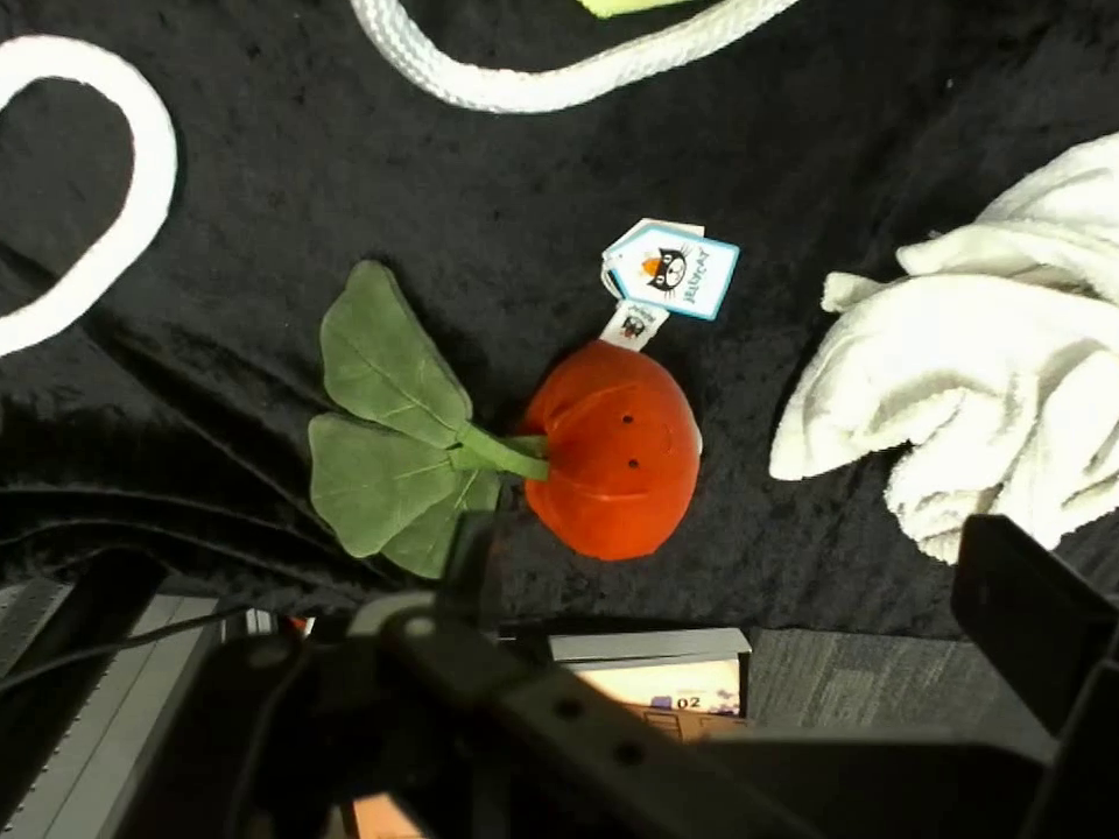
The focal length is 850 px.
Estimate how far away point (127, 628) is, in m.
0.33
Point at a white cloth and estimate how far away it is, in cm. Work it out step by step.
Pixel: (1033, 351)
Edge pixels: (930, 239), (1100, 516)
Size in the image = √((1100 − 930)² + (516 − 239)²) = 325 px
True size ≈ 13.2 cm
Distance = focal length × true size / size in the image = 850 × 13.2 / 325 = 34.5 cm
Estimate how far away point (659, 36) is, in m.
0.31
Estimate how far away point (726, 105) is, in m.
0.32
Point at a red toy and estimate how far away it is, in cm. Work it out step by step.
Pixel: (606, 453)
Edge pixels: (556, 535), (666, 370)
Size in the image = √((666 − 556)² + (535 − 370)²) = 198 px
True size ≈ 7.8 cm
Distance = focal length × true size / size in the image = 850 × 7.8 / 198 = 33.5 cm
